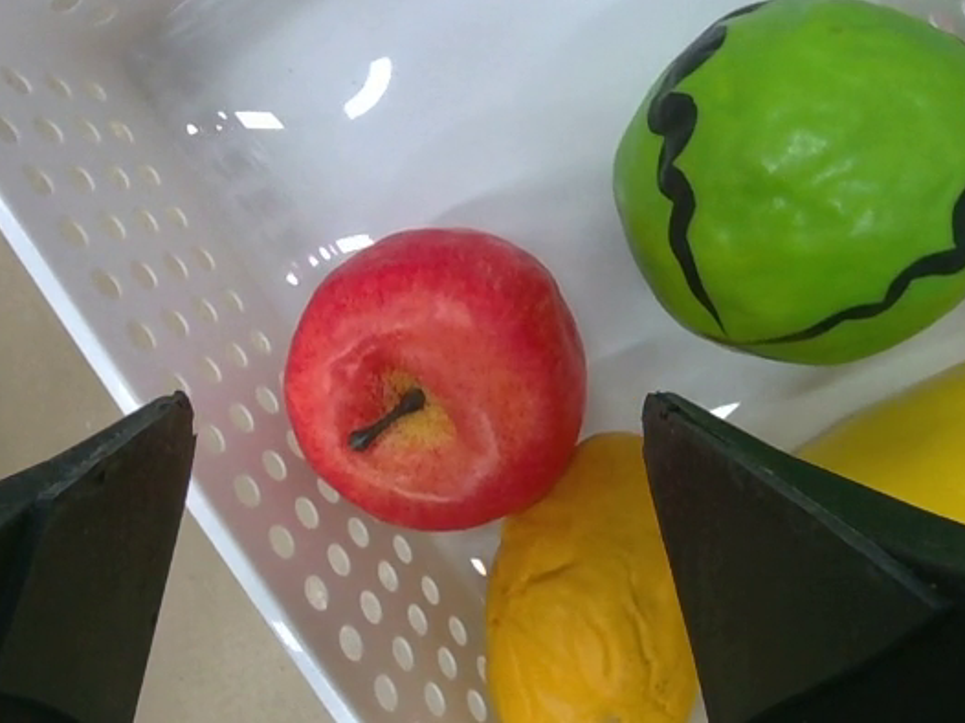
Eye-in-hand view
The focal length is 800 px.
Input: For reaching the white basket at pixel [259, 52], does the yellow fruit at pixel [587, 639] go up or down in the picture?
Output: up
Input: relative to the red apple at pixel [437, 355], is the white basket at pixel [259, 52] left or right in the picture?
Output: left
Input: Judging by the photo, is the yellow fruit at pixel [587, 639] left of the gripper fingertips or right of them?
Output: right
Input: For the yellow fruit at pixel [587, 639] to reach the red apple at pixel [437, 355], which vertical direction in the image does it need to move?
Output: up
